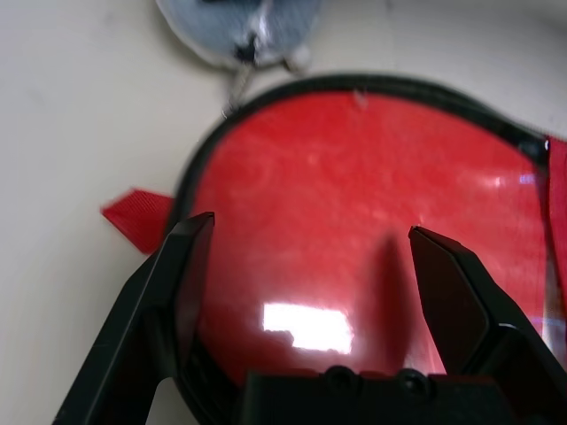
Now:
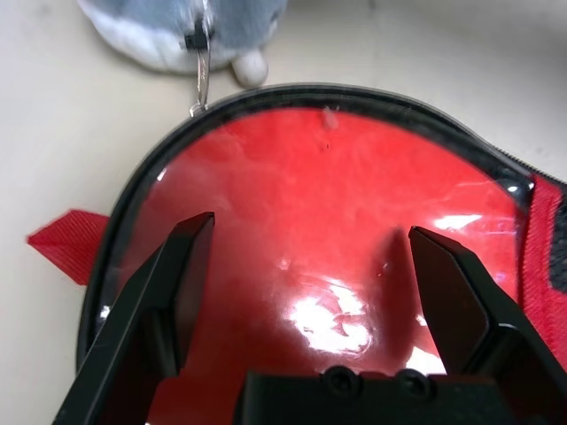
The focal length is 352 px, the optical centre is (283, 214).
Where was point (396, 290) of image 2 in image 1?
moved
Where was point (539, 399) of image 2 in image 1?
on the gripper
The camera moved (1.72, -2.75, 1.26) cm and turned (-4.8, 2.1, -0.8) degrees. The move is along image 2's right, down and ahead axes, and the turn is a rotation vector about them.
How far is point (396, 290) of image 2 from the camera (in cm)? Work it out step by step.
In image 1: it moved, so can't triangulate
Depth ≈ 12.8 cm
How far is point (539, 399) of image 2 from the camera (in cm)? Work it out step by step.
In image 1: it moves with the camera, so can't triangulate
Depth ≈ 7.0 cm
